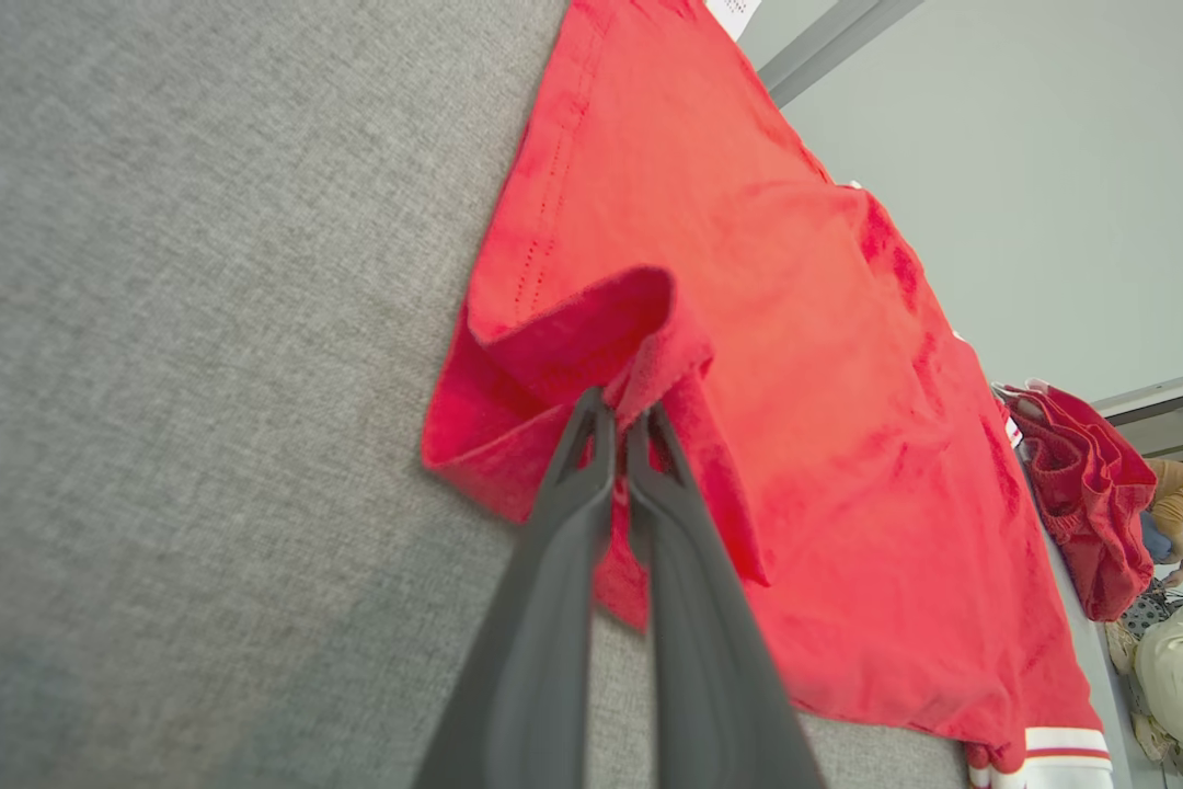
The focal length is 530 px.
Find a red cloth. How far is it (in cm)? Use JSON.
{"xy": [1092, 478], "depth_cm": 39.0}
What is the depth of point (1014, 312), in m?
0.875
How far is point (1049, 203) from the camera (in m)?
0.715
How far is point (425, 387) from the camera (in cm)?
11.2
